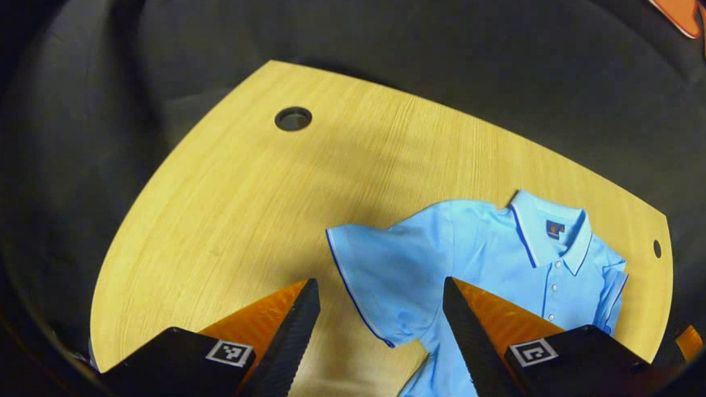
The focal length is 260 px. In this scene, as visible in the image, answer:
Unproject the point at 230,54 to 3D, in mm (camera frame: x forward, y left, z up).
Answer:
(373, 239, 294)

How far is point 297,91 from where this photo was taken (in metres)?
0.395

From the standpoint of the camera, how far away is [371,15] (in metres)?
0.262

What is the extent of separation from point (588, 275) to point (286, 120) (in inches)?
20.98

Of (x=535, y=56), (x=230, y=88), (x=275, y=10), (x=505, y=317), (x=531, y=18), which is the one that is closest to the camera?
(x=505, y=317)

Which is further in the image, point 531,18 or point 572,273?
point 572,273

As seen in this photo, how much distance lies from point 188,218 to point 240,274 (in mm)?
109

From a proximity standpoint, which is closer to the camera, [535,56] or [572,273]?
[535,56]

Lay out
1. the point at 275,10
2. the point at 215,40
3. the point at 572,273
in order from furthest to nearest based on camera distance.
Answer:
the point at 215,40 > the point at 275,10 > the point at 572,273

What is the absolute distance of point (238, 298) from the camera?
9.56 inches

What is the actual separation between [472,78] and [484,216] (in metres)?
0.223

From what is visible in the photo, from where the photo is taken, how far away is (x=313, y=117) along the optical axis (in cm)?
36.7

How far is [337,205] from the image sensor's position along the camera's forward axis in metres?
0.302

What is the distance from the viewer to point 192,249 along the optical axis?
10.37 inches

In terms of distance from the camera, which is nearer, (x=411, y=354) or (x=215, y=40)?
(x=411, y=354)

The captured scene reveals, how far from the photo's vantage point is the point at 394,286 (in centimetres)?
25.7

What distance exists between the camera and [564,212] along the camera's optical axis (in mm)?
300

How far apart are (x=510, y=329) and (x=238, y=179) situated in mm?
325

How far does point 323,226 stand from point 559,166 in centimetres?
41.9

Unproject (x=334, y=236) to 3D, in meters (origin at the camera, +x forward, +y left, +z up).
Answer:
(0.281, 0.020, -0.047)

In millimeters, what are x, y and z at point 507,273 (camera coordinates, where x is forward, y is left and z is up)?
(256, -179, -104)

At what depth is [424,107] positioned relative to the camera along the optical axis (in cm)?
39.1

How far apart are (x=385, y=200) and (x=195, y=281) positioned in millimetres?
254
